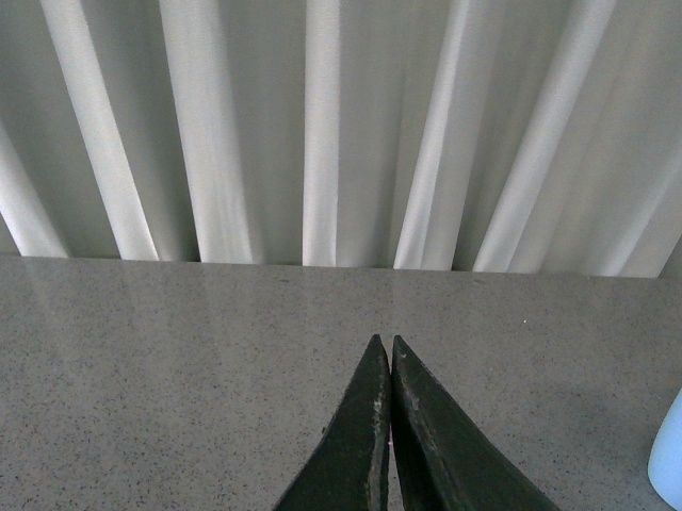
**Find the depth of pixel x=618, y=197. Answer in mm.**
Somewhere near 589mm.

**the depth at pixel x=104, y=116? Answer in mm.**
The camera is 503mm from pixel x=104, y=116.

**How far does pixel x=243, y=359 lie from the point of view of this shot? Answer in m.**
Pixel x=243, y=359 sits about 0.468m away.

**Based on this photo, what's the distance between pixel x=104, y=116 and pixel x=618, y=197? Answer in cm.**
Best guess: 68.1cm.

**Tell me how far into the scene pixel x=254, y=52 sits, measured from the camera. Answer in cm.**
I'd say 49.1cm.

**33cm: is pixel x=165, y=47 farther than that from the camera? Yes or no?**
Yes.

